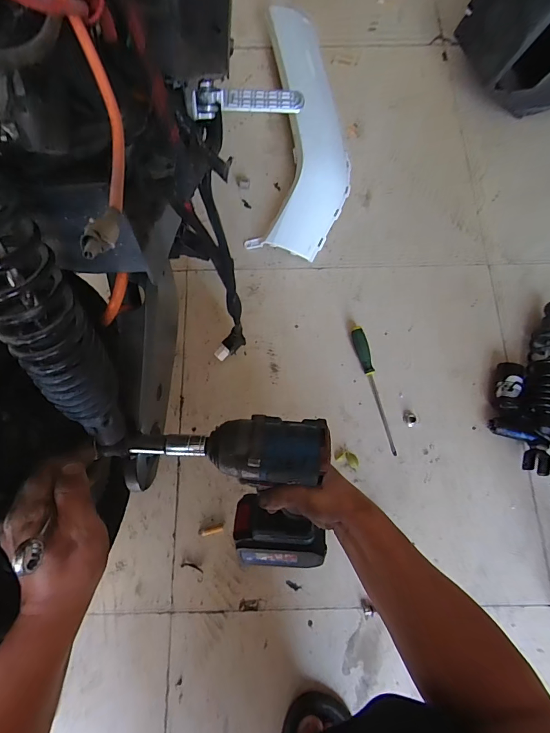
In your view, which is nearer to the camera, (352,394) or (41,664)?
(41,664)

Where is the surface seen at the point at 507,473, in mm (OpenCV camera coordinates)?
(386, 179, 619)

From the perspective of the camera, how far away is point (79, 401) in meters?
0.292

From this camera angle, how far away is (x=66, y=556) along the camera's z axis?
26.8cm

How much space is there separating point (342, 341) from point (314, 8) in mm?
815

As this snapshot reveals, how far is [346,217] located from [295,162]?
0.494 ft

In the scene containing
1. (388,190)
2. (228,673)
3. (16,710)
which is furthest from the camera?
(388,190)

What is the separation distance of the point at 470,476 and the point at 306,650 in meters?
0.377

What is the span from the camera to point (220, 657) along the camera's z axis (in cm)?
54.7

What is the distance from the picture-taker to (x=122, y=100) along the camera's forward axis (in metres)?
0.229

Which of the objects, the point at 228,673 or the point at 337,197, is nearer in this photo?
the point at 228,673

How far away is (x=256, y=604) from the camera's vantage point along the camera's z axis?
571mm

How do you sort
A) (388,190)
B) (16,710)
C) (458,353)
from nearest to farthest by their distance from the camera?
1. (16,710)
2. (458,353)
3. (388,190)

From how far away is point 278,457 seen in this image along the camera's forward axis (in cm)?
33.9

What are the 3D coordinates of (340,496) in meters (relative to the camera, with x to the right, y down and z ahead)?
(0.068, 0.134, 0.382)

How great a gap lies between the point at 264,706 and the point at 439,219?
902 millimetres

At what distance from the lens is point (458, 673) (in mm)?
334

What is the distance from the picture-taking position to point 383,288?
70.6 cm

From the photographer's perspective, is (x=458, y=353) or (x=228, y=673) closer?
(x=228, y=673)

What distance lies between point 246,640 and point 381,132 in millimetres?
979

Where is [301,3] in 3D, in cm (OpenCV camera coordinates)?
(6.2, -84.2, 88.4)

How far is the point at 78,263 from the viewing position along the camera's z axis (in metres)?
0.279

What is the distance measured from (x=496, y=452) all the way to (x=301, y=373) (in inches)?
13.87
